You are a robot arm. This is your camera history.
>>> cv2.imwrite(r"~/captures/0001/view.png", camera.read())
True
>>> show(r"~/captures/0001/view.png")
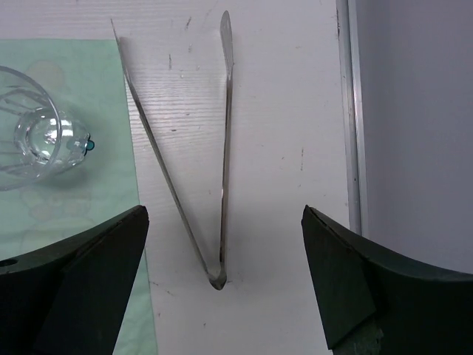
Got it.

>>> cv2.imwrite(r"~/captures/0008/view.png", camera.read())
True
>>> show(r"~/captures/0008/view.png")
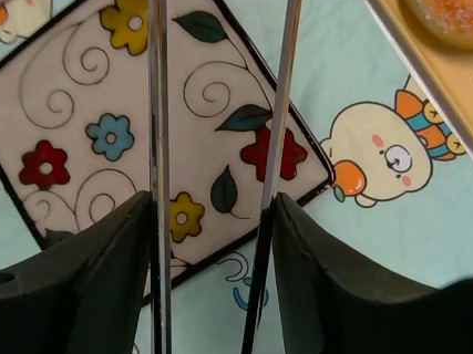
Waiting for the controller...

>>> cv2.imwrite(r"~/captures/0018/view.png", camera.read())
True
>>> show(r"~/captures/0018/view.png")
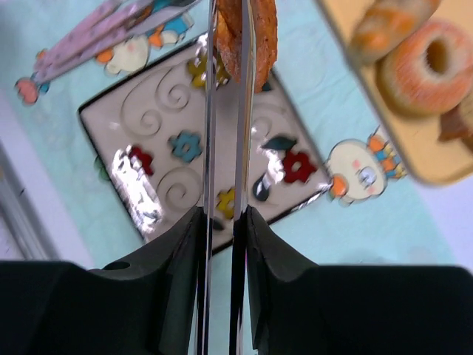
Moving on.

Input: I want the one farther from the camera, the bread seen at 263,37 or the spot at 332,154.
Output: spot at 332,154
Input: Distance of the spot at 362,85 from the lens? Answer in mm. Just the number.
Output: 321
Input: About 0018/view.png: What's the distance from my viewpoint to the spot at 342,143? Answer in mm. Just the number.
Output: 322
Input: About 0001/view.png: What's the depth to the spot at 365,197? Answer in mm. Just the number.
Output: 347
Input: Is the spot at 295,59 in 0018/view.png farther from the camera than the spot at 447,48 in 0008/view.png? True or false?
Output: true
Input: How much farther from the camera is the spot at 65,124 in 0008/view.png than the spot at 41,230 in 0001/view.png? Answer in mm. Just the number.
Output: 45
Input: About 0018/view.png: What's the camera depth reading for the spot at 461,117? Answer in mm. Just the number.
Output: 292
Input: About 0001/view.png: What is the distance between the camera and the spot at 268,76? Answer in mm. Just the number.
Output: 310
